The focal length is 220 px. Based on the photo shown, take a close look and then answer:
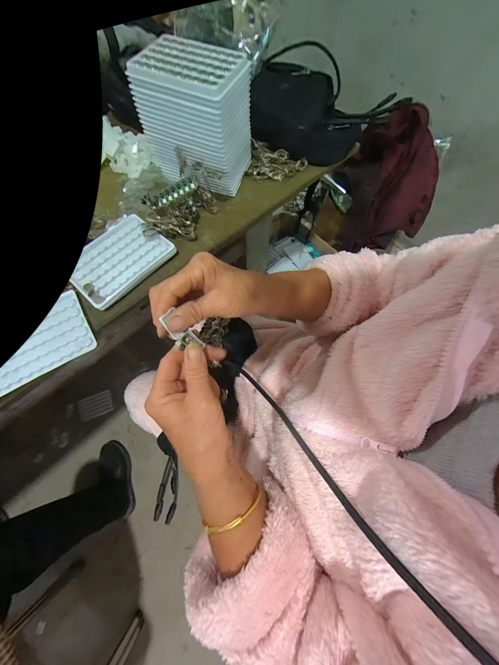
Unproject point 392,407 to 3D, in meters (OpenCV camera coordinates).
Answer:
(0.120, 0.063, 0.182)

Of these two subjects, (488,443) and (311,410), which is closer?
(488,443)

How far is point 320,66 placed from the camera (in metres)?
0.434

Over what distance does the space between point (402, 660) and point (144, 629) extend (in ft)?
3.322

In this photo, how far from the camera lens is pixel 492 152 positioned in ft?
2.602

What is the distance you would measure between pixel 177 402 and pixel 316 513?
16.2cm

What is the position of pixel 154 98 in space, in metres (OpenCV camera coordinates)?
(-0.117, -0.289, 0.267)

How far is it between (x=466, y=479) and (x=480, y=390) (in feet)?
0.181

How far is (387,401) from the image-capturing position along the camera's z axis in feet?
0.609

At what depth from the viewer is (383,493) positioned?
145 millimetres

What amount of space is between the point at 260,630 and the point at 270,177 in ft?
1.759

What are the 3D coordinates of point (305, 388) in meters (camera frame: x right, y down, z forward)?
(0.067, 0.068, 0.260)

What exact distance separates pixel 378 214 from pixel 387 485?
36.74 inches

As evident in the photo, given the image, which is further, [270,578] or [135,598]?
[135,598]

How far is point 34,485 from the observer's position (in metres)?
0.787

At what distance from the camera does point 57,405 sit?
2.823 ft

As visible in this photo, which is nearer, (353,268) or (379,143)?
(353,268)

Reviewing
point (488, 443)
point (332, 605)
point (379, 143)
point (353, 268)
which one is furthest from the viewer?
point (379, 143)

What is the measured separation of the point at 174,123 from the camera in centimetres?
28.2

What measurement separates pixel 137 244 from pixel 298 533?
1.271 ft

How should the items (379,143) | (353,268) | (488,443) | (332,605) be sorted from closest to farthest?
(488,443) → (332,605) → (353,268) → (379,143)

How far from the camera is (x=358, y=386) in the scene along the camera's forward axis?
0.744 feet

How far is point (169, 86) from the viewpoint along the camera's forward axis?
0.251 meters
